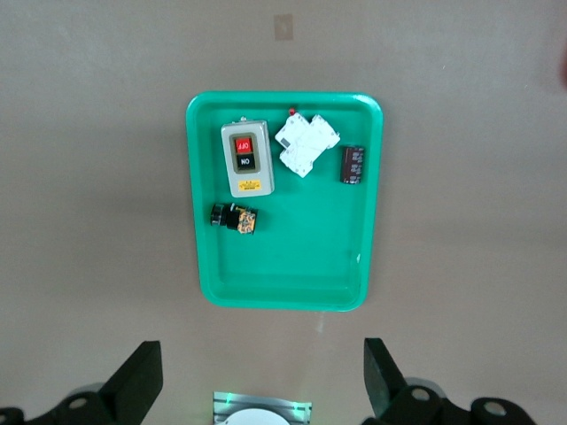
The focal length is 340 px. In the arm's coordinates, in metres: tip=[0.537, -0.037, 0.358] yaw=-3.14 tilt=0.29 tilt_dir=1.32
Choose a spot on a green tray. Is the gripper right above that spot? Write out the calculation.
Green tray: at (304, 260)
Where the gripper would land: (296, 169)
Offset right in the image ≈ 0.011 m
Offset up in the image ≈ -0.148 m
Image right, in the arm's axes = (cos(yaw), sin(yaw)) = (cos(-3.14), sin(-3.14)) = (-1.000, -0.002)
Image up, in the arm's axes = (-sin(yaw), cos(yaw)) = (0.002, -1.000)
Move = offset right × image right + offset up × image up = 0.011 × (-1.000, -0.002) + (-0.148) × (0.002, -1.000) = (-0.011, 0.148) m
Goal = tip + move = (0.537, -0.037) + (-0.011, 0.148) = (0.526, 0.111) m
Length of the move = √((-0.011)² + 0.148²) = 0.148 m
Lined up (within 0.02 m)? 0.148 ≥ 0.02, so no
